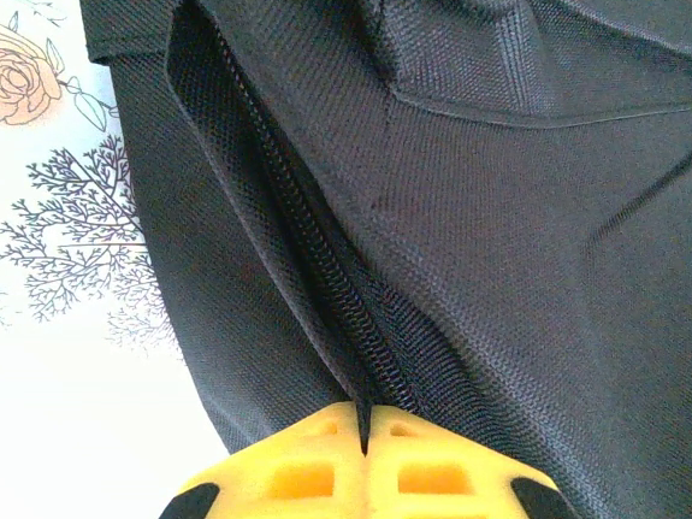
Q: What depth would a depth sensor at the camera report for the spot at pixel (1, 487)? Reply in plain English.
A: It's roughly 13.3 centimeters from the lens.
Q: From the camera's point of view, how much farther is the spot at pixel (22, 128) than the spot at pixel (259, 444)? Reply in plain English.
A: Around 5.7 centimeters, I think.
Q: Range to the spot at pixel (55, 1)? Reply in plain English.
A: The depth is 13.5 centimeters.
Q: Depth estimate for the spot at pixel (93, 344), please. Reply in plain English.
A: I'd estimate 14.4 centimeters.
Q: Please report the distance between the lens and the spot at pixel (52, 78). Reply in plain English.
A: 13.5 centimeters, roughly.
